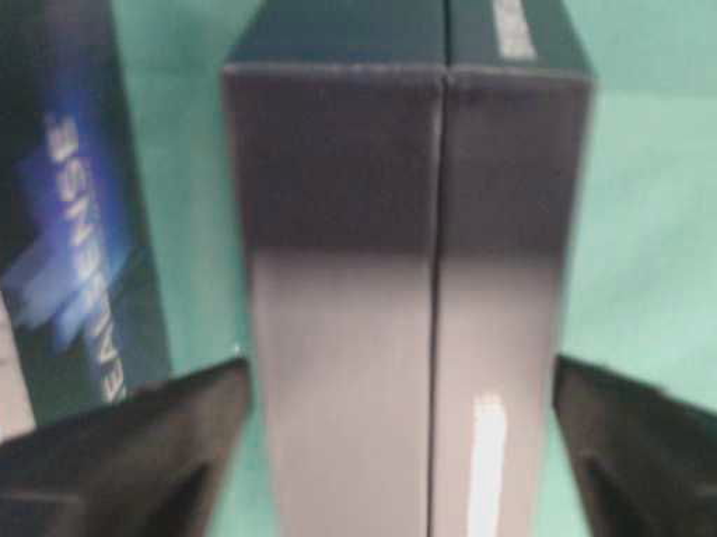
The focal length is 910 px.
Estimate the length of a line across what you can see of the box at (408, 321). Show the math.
Real size ~ 4.4 cm
Edges: (254, 321), (556, 321)
Size in the image = 556 - 254 = 302 px
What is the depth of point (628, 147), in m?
0.247
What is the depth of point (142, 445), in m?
0.108
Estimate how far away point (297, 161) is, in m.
0.119
